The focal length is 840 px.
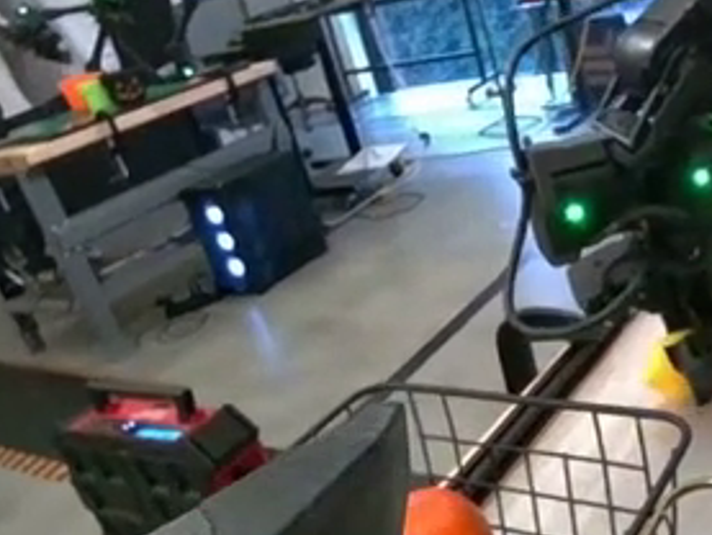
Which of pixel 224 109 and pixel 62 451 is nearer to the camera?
pixel 62 451

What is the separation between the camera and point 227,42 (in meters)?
4.37

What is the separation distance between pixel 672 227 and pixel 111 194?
3.46 metres

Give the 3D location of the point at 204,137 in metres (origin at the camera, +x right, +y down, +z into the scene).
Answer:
(-0.644, -0.576, 3.993)

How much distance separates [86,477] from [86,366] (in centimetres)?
145.5

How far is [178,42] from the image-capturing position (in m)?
4.04

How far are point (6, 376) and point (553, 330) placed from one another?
3.41 m

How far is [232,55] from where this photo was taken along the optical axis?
4.27m

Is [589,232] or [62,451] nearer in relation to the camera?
[589,232]

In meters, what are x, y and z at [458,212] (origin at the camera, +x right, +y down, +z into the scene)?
(0.496, -0.261, 3.955)

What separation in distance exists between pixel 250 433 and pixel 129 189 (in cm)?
198.1

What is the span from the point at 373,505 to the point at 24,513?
2.81 metres

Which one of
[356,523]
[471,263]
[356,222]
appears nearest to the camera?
[356,523]

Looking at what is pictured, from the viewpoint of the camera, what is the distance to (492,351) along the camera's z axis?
262.5 cm

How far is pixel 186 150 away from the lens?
394.3 cm

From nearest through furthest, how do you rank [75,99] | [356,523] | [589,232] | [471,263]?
1. [356,523]
2. [589,232]
3. [471,263]
4. [75,99]

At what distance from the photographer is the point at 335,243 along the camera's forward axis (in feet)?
13.42

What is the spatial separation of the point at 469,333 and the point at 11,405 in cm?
177.2

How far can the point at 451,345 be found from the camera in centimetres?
277.1

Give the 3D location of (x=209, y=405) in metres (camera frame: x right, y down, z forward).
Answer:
(-0.462, 0.457, 2.908)

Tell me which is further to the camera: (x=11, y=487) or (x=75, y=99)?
(x=75, y=99)

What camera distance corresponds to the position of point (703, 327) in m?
0.55

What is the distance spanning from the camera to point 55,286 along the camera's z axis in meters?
3.87
